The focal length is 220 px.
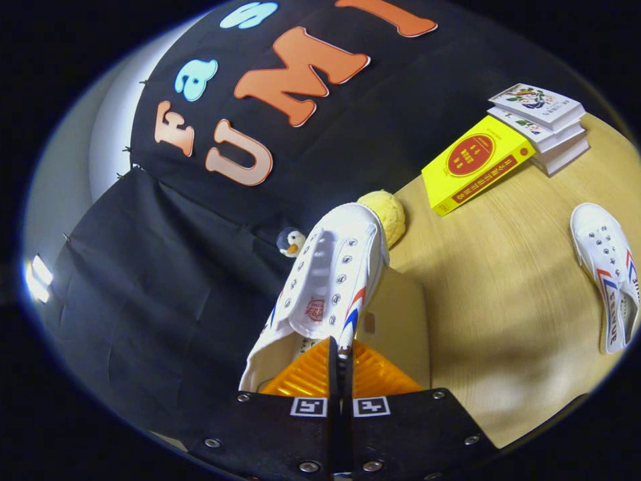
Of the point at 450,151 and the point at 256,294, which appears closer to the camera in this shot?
the point at 450,151

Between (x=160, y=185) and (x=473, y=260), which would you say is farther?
(x=160, y=185)

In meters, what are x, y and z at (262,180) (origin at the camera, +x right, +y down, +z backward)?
(-0.235, -0.279, -0.834)

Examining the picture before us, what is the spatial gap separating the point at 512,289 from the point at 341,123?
63.5 cm

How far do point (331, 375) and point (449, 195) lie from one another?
16.21 inches

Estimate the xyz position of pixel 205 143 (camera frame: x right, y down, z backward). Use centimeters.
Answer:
(-48.1, -45.4, -72.9)

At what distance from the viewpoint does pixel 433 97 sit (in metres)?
0.409

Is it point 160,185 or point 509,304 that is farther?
point 160,185

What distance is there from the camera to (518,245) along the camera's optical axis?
23.0 centimetres

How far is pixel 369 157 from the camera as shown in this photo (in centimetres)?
64.1

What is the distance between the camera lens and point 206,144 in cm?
73.1

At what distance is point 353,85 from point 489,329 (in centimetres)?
69.2

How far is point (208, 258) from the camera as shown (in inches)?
37.90

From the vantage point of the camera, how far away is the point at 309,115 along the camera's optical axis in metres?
0.567

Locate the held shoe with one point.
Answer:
(332,281)

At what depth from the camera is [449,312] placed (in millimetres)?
284

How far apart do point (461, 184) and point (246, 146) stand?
0.712 metres

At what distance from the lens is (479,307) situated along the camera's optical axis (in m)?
0.243
